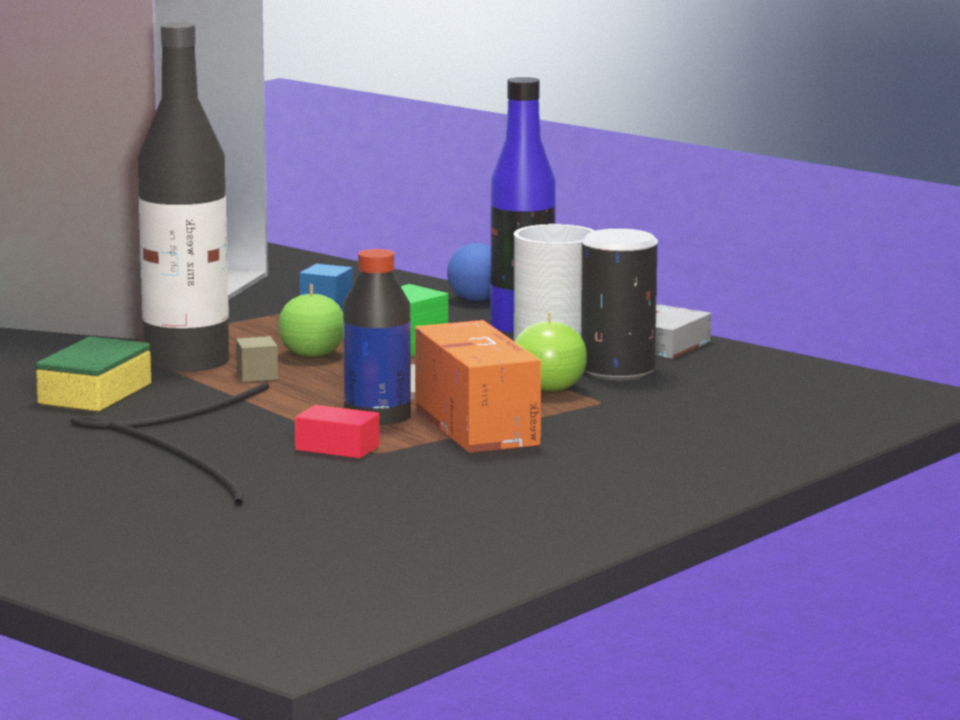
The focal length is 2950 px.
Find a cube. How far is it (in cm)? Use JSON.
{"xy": [327, 282], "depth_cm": 278.0}
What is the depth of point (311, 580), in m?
2.08
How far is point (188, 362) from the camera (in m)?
2.59
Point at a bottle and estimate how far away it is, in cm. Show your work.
Pixel: (183, 220)
Opposite edges: (177, 22), (187, 371)
Span in pixels = √((187 − 177)² + (371 − 22)²) = 349 px
Physical span ≈ 30.6 cm
Depth = focal length × physical span / span in pixels = 2950 × 30.6 / 349 = 258.7 cm
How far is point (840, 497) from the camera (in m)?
2.33
